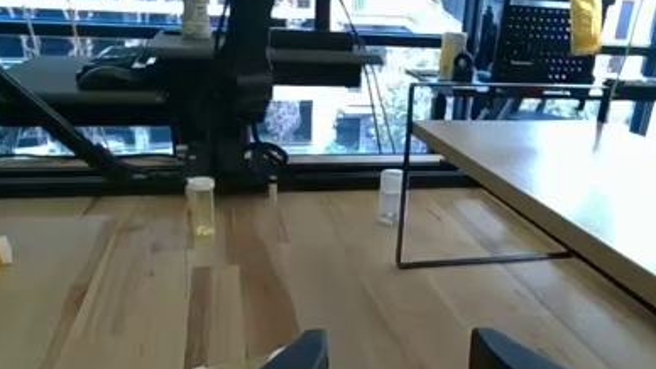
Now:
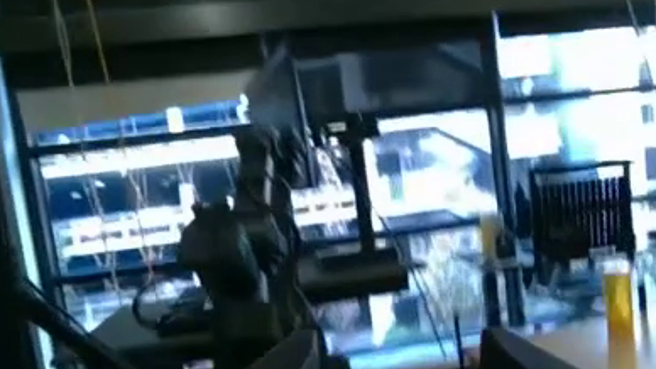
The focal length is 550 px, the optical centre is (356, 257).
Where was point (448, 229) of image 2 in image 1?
[406, 46]
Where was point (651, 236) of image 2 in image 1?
[608, 83]
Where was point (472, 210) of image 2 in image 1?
[433, 33]
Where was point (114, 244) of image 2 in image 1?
[32, 1]
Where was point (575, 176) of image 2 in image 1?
[550, 5]
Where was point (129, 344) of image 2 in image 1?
[51, 91]
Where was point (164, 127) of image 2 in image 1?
out of view
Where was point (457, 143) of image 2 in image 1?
out of view
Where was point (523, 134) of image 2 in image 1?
out of view
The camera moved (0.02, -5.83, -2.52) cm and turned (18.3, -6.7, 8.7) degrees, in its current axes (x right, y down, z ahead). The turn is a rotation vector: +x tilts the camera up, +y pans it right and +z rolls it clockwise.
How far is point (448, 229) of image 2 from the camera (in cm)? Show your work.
Same point in image 1: (406, 46)
Lens distortion: small
Without the rotation = (406, 46) rotated by (-18.3, 6.7, -8.7) degrees = (448, 220)
Shift in y = 220 - 229 = -9 px, too small to triangulate
Estimated depth ≈ 376.4 cm
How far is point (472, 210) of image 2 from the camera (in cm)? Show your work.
Same point in image 1: (433, 33)
Lens distortion: small
Without the rotation = (433, 33) rotated by (-18.3, 6.7, -8.7) degrees = (471, 204)
Shift in y = 204 - 210 = -6 px, too small to triangulate
Estimated depth ≈ 376.6 cm
